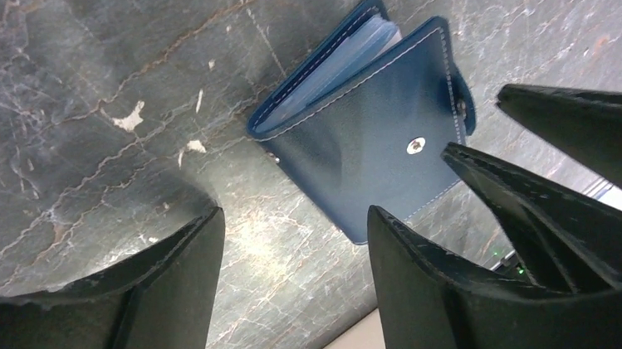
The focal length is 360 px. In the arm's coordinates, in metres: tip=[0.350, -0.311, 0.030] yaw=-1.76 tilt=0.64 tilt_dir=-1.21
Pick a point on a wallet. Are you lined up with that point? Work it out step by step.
Wallet: pixel (355, 125)
Where the gripper would land if lowered straight down: (271, 190)
Offset right in the picture ≈ 0.026 m
Offset up in the picture ≈ 0.035 m
Picture right, in the arm's axes = (cos(yaw), sin(yaw)) = (cos(-1.76), sin(-1.76)) = (-0.188, -0.982)
Picture up, in the arm's axes = (-sin(yaw), cos(yaw)) = (0.982, -0.188)
Move = offset right · picture right + offset up · picture up = 0.026 · (-0.188, -0.982) + 0.035 · (0.982, -0.188) = (0.029, -0.032) m
Target = tip + move = (0.350, -0.311) + (0.029, -0.032) = (0.379, -0.343) m
Distance to move = √(0.029² + (-0.032)²) = 0.043 m
Lined up (within 0.02 m)? 0.043 ≥ 0.02, so no
